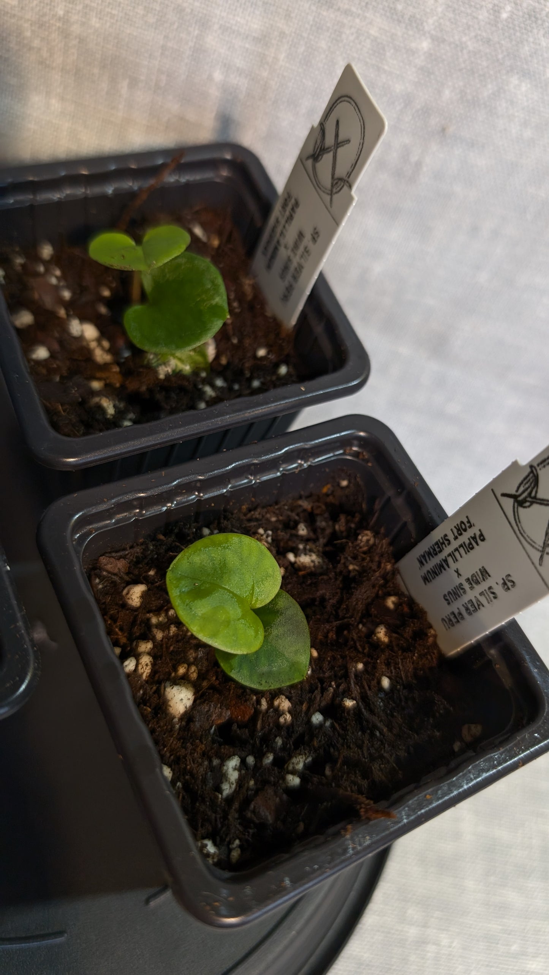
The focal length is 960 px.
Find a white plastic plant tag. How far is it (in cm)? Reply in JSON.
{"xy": [317, 197], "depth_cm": 18.3}
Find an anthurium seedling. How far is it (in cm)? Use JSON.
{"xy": [240, 610], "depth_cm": 15.7}
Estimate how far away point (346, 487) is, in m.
0.193
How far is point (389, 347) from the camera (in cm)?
26.4
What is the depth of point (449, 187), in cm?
22.1
